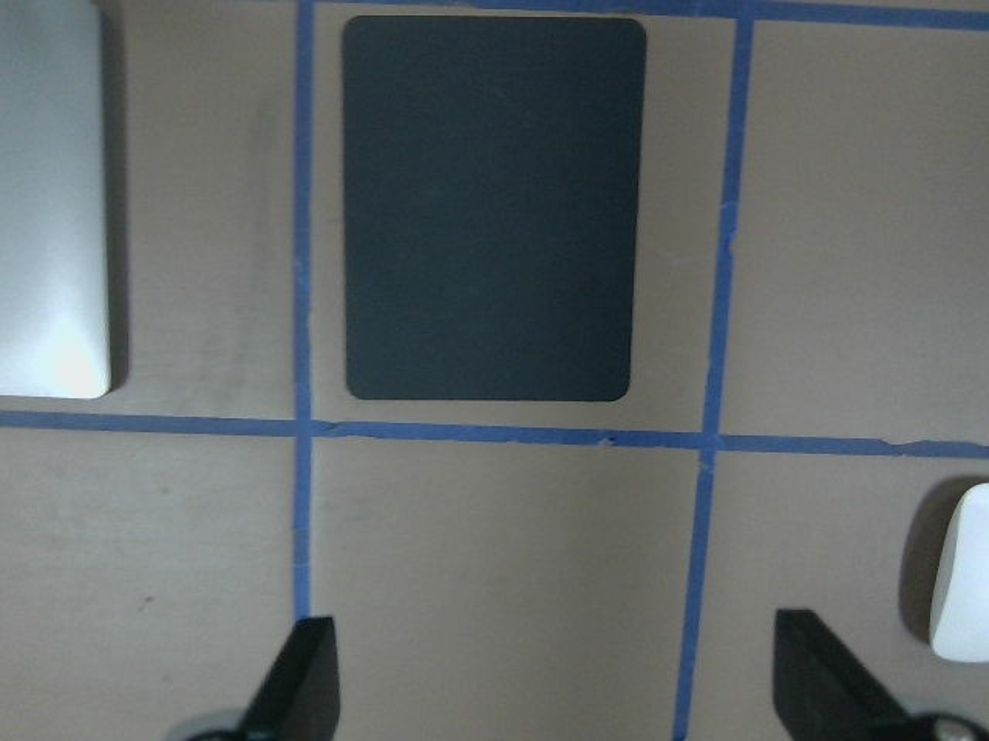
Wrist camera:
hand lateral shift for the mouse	Right by 265 mm.
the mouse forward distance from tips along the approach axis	259 mm.
